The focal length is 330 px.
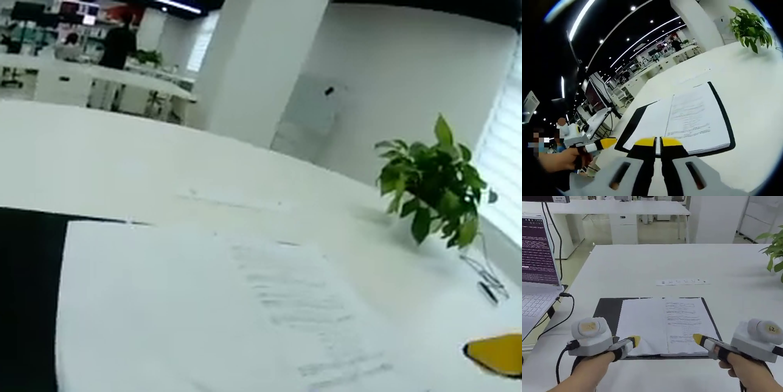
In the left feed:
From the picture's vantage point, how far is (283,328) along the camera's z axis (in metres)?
0.301

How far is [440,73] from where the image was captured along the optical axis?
99.54 inches

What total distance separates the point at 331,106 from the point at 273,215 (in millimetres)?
2987

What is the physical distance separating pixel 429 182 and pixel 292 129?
3119 mm

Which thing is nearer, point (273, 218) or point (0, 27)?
point (273, 218)

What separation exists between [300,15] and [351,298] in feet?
9.815

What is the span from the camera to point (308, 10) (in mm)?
2752

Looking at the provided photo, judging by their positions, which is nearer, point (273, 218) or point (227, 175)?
point (273, 218)

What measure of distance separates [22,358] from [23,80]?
588.1cm

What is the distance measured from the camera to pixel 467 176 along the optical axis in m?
0.835

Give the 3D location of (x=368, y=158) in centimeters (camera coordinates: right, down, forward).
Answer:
(104.5, -39.1, 303.9)

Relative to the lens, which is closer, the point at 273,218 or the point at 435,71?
the point at 273,218

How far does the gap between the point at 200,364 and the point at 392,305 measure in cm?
36.3

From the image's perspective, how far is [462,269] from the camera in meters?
0.962

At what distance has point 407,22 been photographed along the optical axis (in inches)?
113.45

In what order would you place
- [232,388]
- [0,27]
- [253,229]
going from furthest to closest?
1. [0,27]
2. [253,229]
3. [232,388]

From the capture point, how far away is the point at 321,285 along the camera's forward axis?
0.417 meters

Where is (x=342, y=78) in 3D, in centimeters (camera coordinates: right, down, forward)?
(94.5, -134.1, 347.2)

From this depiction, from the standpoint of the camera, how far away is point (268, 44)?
108.20 inches

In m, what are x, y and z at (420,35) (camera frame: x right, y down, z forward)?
(1.647, -1.674, 2.744)

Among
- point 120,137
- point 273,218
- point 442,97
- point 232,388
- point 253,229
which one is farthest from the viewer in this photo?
point 442,97

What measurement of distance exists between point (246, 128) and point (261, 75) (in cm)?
52.7

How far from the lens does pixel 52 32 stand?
154.75 inches
